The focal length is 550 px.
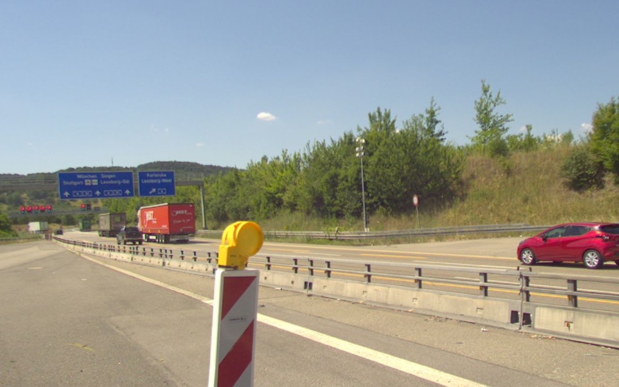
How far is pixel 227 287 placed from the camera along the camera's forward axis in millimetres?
16103

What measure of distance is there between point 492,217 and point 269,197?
32.1 meters

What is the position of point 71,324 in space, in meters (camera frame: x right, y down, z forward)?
(-4.20, 2.27, 9.90)

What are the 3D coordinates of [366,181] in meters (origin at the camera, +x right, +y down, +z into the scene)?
(4.92, -1.01, 47.14)

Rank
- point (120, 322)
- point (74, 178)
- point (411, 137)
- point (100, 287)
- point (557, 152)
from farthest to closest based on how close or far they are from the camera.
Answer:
point (74, 178)
point (411, 137)
point (557, 152)
point (100, 287)
point (120, 322)

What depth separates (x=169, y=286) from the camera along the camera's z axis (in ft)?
56.2

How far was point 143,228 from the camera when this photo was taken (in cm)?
6467

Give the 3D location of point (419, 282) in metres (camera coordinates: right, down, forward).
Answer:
(3.18, 2.48, 15.53)

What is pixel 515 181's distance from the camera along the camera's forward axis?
145 feet

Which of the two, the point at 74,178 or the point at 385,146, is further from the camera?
the point at 74,178

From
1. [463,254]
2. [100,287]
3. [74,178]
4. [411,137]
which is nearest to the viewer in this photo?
[100,287]

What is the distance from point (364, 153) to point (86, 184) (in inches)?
1843

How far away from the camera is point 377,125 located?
175ft

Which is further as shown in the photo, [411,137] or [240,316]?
[411,137]

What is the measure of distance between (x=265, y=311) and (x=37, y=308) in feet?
17.3

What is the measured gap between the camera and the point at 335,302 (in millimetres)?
11487

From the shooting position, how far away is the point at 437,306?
8.89 m

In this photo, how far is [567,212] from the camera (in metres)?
38.8

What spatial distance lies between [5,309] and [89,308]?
6.06 feet

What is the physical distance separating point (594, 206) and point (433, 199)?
1275 centimetres

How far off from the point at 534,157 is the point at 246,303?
40359mm

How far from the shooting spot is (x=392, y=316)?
9581 mm

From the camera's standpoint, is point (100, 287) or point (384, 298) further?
point (100, 287)
